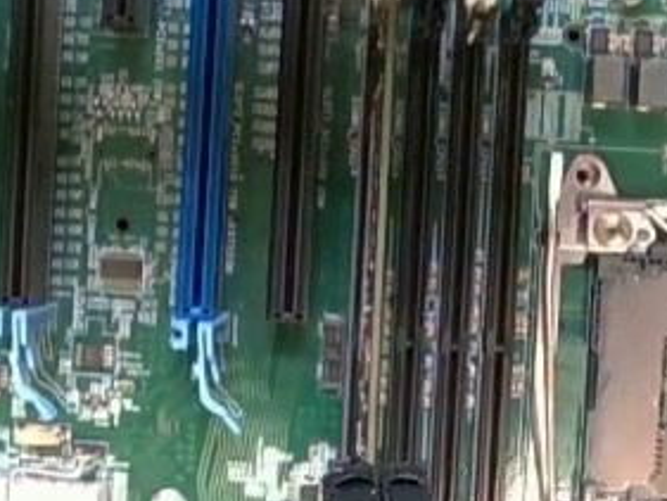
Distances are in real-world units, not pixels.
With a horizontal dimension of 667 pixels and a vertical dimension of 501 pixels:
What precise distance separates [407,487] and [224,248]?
8.4cm

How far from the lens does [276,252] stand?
213mm

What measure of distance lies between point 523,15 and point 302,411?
0.334ft

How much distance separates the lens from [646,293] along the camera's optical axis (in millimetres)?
217

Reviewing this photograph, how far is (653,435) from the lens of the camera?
0.22m

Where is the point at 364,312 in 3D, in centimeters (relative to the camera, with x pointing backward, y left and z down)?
(-21.6, -0.7, 1.4)

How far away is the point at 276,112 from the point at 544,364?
85mm

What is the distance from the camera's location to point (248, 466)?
218 millimetres

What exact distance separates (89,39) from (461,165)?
9.1 cm

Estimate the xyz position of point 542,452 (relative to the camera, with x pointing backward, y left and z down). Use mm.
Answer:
(-217, -48, 46)

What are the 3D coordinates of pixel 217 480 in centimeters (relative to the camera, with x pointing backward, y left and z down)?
(-21.8, 2.7, 5.4)

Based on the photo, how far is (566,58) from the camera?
0.22 metres

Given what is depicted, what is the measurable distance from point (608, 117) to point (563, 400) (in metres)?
0.07

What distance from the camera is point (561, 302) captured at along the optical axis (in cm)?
21.7

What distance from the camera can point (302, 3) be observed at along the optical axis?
0.687ft

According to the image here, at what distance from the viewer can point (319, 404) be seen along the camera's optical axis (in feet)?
0.71

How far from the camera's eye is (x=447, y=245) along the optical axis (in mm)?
215
